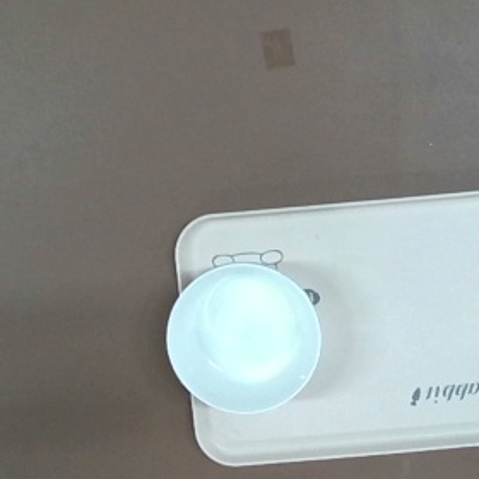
Question: Can you estimate how wide the white bowl located at (245, 337) actually is?
Answer: Around 4.7 inches across.

Question: How much distance separates the camera from the white bowl located at (245, 337)?
Answer: About 21.7 inches from the camera.

